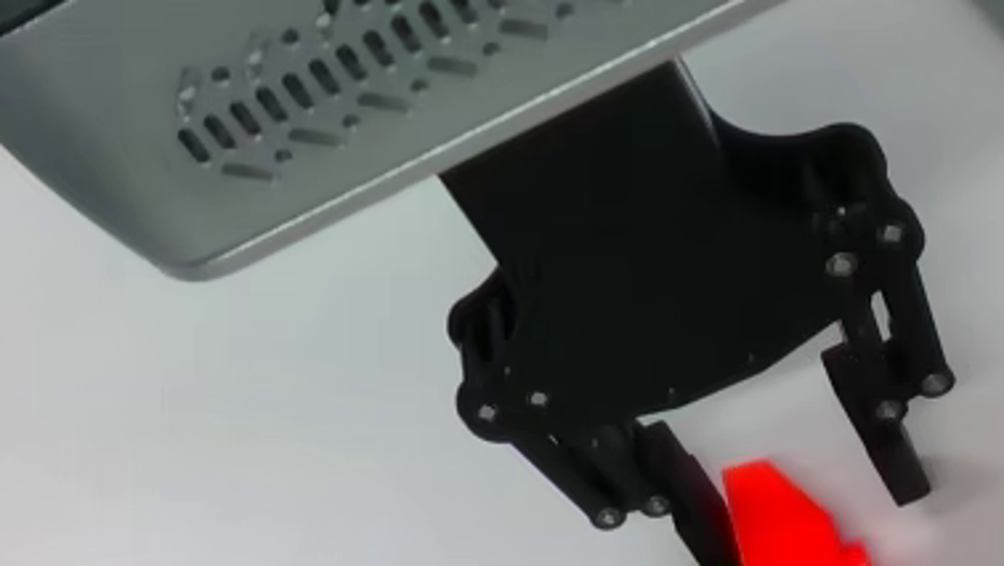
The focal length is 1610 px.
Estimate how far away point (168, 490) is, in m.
0.404
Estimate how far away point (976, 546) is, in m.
0.316
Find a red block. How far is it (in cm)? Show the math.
Pixel: (798, 546)
Endpoints: (740, 558), (844, 534)
Size in the image = √((844 − 740)² + (558 − 534)²) = 107 px
Physical size ≈ 2.0 cm
Depth = focal length × physical size ÷ size in the image = 1610 × 2.0 ÷ 107 = 30.1 cm
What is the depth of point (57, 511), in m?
0.414
